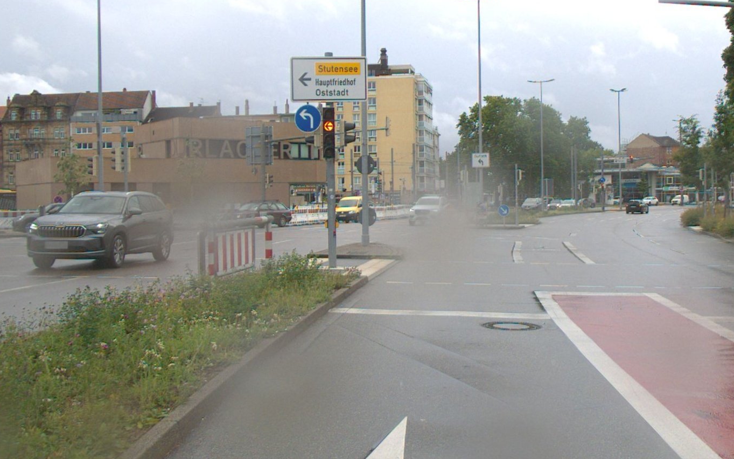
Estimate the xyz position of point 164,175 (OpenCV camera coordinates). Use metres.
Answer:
(-14.87, -3.83, 65.34)

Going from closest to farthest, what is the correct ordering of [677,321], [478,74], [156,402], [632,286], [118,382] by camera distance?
1. [156,402]
2. [118,382]
3. [677,321]
4. [632,286]
5. [478,74]

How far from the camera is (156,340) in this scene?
749 cm

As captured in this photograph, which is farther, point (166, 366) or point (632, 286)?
point (632, 286)

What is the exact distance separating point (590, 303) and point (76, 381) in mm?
8580

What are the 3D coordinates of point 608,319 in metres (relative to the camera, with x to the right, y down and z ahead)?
(3.21, 1.14, 11.41)

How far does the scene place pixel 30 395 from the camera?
4.42m

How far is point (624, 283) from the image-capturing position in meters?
16.2

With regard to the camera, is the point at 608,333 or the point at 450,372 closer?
the point at 450,372

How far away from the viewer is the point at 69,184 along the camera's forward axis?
5494 centimetres

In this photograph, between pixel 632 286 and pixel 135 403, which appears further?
pixel 632 286

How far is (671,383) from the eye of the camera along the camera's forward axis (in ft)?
24.3

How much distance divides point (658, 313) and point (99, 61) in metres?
32.0

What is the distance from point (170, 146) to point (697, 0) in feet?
179

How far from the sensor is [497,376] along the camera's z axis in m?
7.53

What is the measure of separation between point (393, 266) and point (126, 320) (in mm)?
12051

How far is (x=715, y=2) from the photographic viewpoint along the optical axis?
709 inches

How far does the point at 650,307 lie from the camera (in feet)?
40.9

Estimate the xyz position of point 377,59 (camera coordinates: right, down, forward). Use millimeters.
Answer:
(240, -3629, 19417)

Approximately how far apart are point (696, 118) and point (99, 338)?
179 ft

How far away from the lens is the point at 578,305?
41.5ft

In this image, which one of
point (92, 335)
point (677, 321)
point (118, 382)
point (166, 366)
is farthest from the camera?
point (677, 321)

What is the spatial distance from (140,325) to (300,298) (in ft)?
7.68
